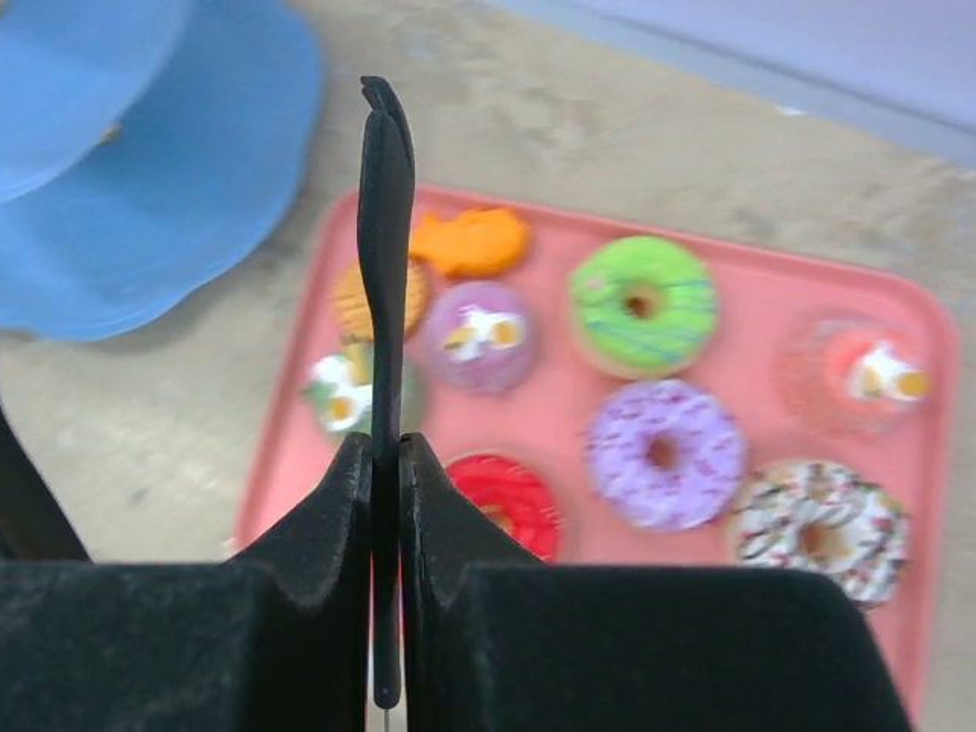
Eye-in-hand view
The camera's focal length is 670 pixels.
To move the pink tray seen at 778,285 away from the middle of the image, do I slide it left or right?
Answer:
right
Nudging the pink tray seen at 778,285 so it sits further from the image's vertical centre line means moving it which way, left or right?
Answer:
right
